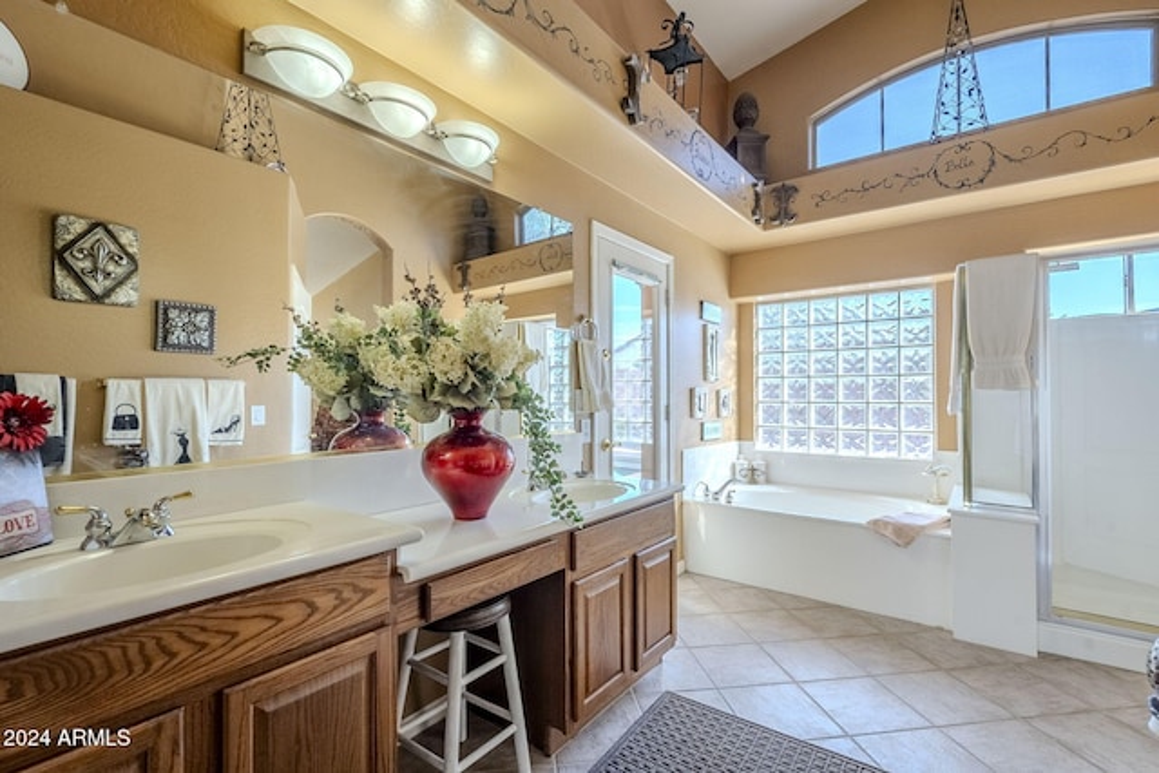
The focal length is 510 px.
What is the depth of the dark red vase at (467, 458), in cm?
157.0
